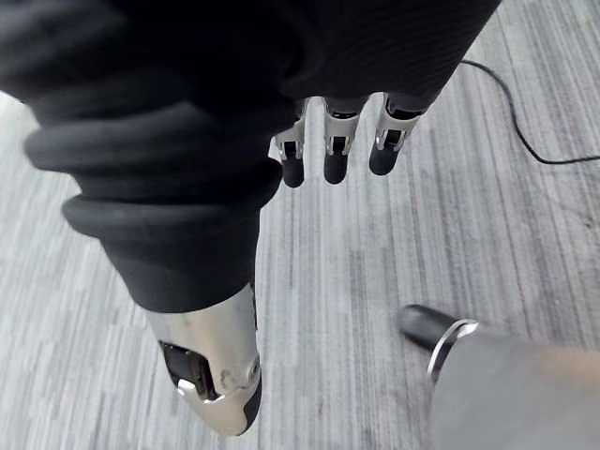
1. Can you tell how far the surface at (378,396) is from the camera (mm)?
Its depth is about 529 mm.
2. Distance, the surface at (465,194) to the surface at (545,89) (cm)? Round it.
Approximately 26 cm.
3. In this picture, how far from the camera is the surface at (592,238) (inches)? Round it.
About 18 in from the camera.
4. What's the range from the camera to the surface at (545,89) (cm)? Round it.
Around 55 cm.
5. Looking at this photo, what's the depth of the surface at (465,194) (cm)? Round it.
About 56 cm.
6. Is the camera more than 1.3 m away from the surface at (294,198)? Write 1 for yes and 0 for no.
0
